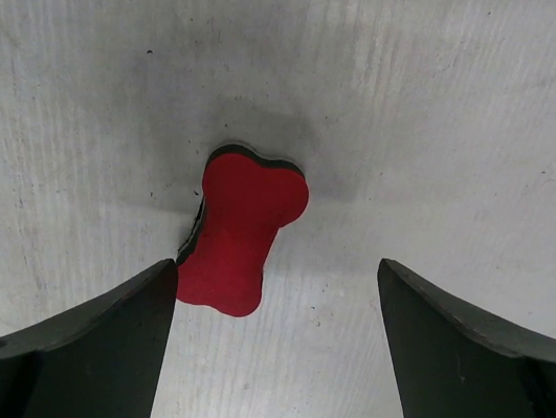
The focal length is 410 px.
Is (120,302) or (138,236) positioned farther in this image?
(138,236)

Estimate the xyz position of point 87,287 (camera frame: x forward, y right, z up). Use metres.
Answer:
(0.193, -0.091, -0.037)

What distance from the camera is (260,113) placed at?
0.530 ft

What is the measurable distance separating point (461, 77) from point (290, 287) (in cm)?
11.8

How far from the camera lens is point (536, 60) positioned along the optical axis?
0.519 ft

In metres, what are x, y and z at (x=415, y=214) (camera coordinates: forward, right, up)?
(0.186, 0.063, -0.002)

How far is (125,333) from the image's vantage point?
101mm

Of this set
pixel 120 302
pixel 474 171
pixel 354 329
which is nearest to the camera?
pixel 120 302

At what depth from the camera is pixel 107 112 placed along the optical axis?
0.517ft

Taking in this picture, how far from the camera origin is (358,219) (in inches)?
7.29

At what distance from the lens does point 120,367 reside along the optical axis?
99mm

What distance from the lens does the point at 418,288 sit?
0.113 m

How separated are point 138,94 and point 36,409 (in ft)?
0.390

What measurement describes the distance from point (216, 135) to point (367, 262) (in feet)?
0.304

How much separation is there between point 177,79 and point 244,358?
146 mm

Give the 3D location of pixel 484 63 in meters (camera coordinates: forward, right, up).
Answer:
(0.158, 0.080, 0.056)

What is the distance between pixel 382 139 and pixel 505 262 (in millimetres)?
95

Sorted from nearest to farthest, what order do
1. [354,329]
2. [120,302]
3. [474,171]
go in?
[120,302] → [474,171] → [354,329]

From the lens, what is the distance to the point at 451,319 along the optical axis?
91mm

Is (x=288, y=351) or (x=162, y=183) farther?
(x=288, y=351)

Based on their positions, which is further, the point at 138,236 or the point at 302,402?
the point at 302,402

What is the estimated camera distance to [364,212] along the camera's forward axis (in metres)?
0.184

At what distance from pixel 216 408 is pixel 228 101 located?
0.177m
